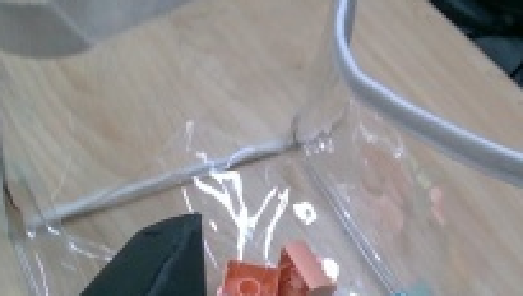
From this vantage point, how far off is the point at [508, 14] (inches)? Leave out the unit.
64.2
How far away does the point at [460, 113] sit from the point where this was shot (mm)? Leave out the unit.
457
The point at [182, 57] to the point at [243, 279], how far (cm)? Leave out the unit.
22.0
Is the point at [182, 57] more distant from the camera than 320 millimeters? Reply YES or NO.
YES
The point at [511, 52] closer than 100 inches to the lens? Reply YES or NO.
YES
